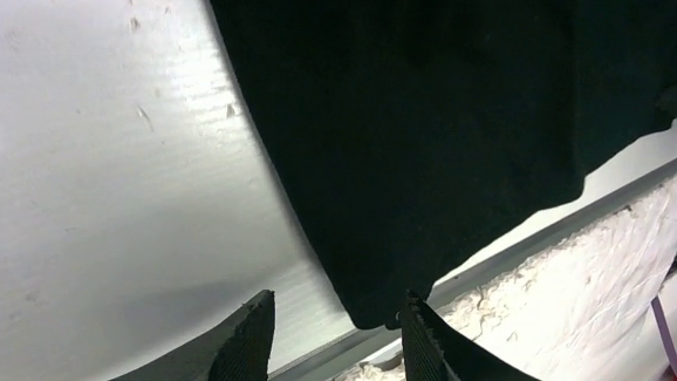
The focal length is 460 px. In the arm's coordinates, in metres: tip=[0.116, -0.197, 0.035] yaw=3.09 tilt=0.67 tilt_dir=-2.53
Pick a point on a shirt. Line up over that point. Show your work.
Shirt: at (444, 102)
Where the gripper would land: (289, 279)
Gap right in the image ≈ 0.064 m
Gap up in the image ≈ 0.060 m
Image right, in the arm's axes = (cos(yaw), sin(yaw)) = (cos(3.09), sin(3.09)) = (-0.999, 0.052)
Image up, in the arm's axes = (-sin(yaw), cos(yaw)) = (-0.052, -0.999)
Move = gap right · image right + gap up · image up = 0.064 · (-0.999, 0.052) + 0.060 · (-0.052, -0.999) = (-0.067, -0.057) m
Goal = tip + move = (0.116, -0.197) + (-0.067, -0.057) = (0.049, -0.254) m
Distance to move = √((-0.067)² + (-0.057)²) = 0.088 m
Lined up to begin with (within 0.02 m)? 0.088 ≥ 0.02, so no
